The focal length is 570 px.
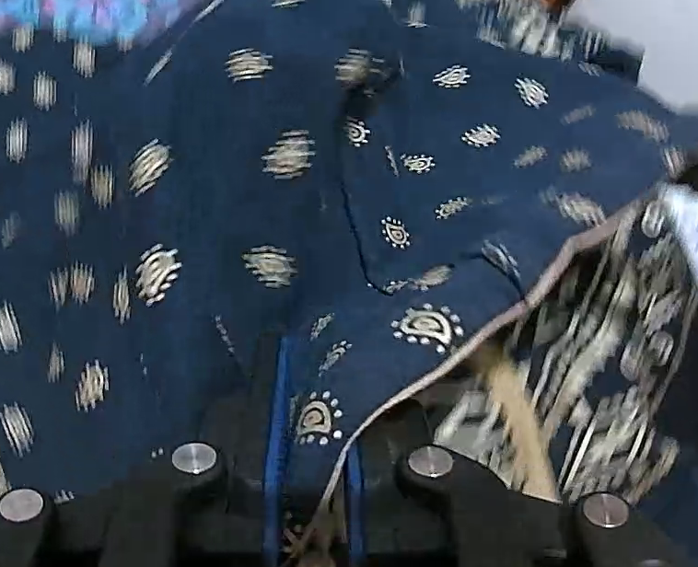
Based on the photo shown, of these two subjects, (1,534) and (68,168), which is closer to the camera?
(1,534)

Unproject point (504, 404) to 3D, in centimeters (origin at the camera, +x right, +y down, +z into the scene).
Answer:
(5.5, 4.4, 19.3)

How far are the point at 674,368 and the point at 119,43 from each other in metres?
0.305

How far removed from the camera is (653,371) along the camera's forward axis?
0.233 m

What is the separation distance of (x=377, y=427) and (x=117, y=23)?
0.304m

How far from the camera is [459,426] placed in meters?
0.181

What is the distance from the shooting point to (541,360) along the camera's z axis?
0.209 m

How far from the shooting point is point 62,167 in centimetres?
20.1

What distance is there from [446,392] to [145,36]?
26.5 cm

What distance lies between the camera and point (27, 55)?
0.705 feet

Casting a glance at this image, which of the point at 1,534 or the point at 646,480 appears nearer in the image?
the point at 1,534

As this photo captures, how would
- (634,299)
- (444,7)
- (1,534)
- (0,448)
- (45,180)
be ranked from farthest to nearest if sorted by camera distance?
(444,7) > (634,299) > (45,180) > (0,448) > (1,534)

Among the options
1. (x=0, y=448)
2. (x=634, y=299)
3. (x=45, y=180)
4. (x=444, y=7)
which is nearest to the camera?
(x=0, y=448)

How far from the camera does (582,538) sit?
6.8cm

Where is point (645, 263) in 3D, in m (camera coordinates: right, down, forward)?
(0.151, -0.006, 0.261)

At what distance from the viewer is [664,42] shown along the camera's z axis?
1050 millimetres

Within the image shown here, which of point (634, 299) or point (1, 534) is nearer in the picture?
point (1, 534)

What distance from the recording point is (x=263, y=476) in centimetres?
8.6

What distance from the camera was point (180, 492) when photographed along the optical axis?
0.258ft

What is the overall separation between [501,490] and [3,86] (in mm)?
247

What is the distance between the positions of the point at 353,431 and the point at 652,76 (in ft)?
4.369

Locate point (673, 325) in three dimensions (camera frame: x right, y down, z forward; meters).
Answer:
(0.162, 0.025, 0.250)

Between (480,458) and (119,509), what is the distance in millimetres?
135
